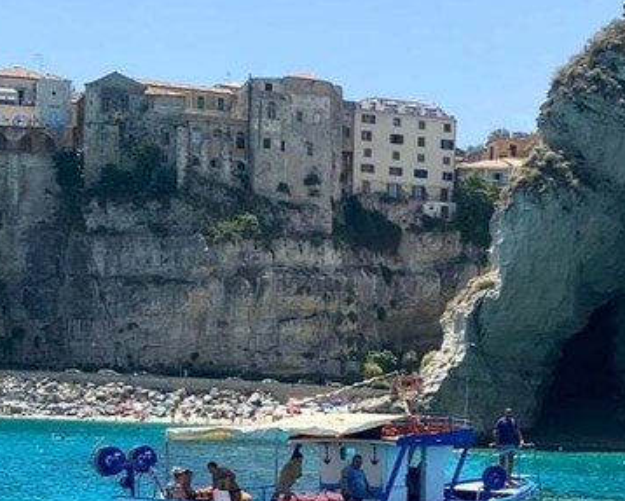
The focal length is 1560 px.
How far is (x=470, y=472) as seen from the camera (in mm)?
50655

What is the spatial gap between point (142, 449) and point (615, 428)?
47.4m

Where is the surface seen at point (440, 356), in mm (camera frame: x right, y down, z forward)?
(5900, 4886, 72095)

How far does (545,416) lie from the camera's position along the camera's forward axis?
250 ft

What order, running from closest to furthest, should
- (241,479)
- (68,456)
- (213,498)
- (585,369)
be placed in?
1. (213,498)
2. (241,479)
3. (68,456)
4. (585,369)

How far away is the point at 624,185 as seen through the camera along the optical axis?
221 feet

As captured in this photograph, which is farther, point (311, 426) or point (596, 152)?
point (596, 152)

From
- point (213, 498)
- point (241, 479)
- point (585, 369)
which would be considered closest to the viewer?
point (213, 498)

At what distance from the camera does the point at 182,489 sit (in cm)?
3017

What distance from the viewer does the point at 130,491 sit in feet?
99.0

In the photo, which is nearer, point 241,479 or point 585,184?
point 241,479

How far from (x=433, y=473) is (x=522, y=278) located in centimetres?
3544

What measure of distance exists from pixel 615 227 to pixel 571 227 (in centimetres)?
225

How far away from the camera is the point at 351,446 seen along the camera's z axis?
32402 millimetres

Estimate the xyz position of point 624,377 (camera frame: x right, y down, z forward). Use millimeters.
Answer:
(15120, 6177, 76006)

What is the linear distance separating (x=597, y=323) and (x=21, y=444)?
29688mm

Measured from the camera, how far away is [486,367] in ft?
230

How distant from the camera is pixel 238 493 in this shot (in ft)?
100

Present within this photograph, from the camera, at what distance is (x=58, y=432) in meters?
74.8

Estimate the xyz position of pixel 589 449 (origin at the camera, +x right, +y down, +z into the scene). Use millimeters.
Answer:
(12178, 8747, 69104)

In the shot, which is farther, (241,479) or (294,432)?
(241,479)

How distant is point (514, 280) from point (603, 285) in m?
4.61

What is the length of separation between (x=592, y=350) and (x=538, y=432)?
7.38 metres
